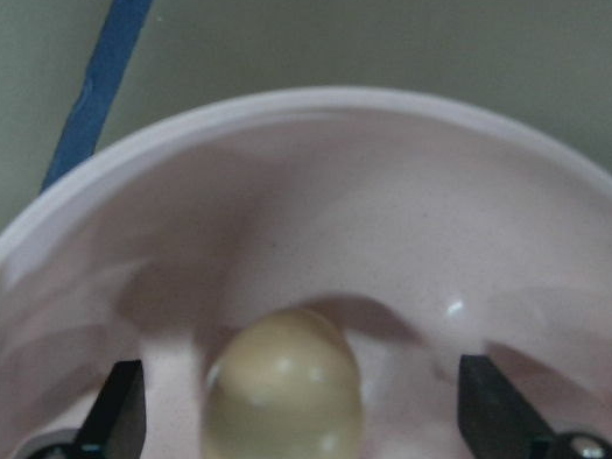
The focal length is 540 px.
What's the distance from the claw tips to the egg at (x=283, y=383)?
1.8 centimetres
